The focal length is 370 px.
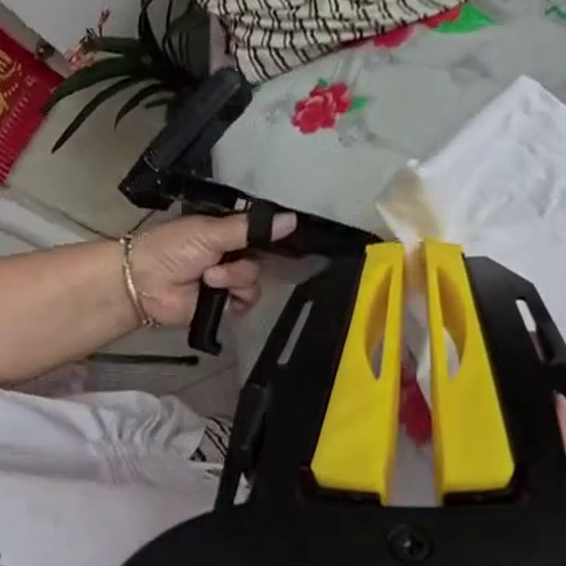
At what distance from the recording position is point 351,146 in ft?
1.04

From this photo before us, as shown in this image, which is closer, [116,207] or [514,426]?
[514,426]

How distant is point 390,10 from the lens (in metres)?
0.34

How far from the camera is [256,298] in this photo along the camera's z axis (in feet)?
0.96

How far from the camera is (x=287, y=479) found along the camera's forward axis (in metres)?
0.06

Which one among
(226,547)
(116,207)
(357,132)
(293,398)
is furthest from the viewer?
(116,207)

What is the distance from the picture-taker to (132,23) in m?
0.82

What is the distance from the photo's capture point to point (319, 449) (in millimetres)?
67

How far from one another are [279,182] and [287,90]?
0.13m

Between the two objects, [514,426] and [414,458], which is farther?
[414,458]

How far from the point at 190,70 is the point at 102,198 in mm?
811

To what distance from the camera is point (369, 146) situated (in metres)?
0.31

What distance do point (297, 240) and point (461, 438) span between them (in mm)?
196

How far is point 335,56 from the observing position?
0.38m

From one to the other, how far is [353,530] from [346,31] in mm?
437

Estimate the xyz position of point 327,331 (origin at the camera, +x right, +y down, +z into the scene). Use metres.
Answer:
(0.010, 0.012, 0.089)

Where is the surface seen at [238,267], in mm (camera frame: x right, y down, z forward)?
(-31, -10, 265)

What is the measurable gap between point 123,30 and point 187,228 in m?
0.92

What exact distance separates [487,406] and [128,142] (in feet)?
4.90

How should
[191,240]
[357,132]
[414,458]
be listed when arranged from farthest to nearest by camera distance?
[357,132]
[191,240]
[414,458]

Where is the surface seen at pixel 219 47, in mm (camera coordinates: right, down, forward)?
(-118, -353, 520)

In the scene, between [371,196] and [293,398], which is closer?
[293,398]

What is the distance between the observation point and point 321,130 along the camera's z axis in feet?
1.13
